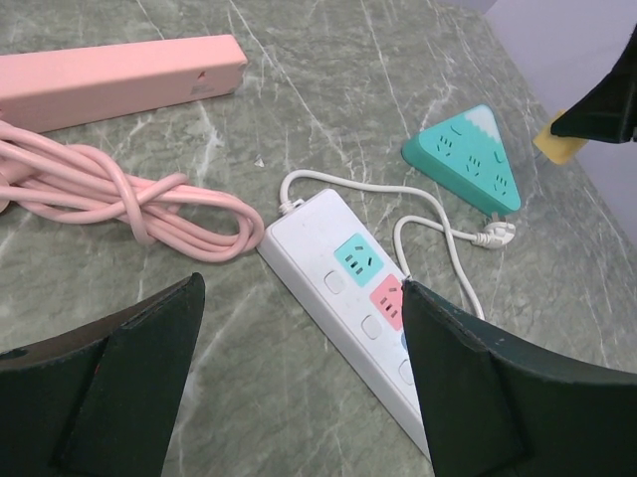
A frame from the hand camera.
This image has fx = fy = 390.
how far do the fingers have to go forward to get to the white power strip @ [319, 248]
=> 9.7 centimeters
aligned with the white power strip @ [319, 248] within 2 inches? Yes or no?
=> no
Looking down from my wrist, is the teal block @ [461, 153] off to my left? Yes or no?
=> no
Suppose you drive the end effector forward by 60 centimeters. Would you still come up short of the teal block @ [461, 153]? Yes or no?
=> no
